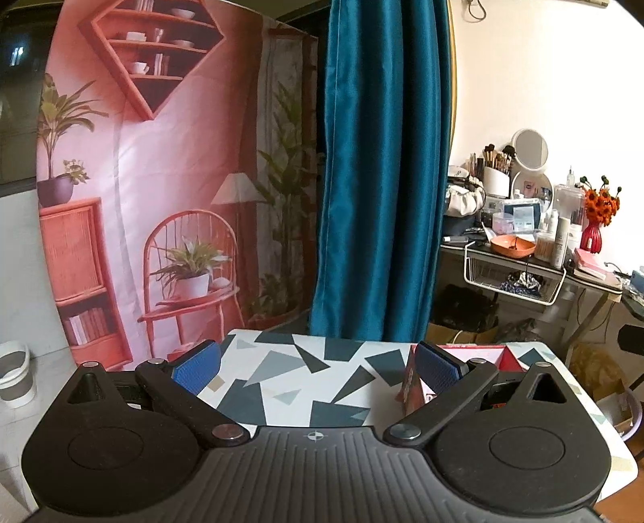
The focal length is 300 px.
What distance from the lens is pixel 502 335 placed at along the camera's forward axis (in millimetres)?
1150

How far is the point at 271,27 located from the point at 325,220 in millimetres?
1039

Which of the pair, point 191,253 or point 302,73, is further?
point 302,73

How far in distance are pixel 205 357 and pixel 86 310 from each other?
94.0 cm

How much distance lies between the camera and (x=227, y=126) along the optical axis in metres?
1.021

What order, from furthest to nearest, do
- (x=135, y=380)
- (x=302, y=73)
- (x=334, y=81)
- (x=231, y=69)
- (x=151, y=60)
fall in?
(x=302, y=73)
(x=231, y=69)
(x=151, y=60)
(x=334, y=81)
(x=135, y=380)

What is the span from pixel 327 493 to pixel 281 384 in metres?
0.629

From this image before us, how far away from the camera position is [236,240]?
1.198m

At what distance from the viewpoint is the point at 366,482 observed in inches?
1.74

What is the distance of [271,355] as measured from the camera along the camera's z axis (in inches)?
28.93

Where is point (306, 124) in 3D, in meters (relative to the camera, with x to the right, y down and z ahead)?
(-0.052, -0.716, 1.342)

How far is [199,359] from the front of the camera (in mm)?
112

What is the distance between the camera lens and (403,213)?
75.3 centimetres

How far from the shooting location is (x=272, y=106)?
1.158 m

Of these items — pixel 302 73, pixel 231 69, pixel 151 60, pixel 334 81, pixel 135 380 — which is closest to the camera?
pixel 135 380

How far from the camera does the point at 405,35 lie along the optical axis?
605 millimetres

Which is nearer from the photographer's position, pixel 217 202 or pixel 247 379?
pixel 247 379

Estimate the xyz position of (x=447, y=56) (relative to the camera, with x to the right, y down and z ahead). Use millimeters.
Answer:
(437, -714, 742)

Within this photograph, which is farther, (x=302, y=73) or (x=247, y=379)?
(x=302, y=73)

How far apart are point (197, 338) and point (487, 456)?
4.033 feet

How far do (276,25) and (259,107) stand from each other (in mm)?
445

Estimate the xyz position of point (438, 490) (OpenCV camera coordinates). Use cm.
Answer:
(2.2, 4.0, 4.0)

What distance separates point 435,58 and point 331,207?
0.553 meters
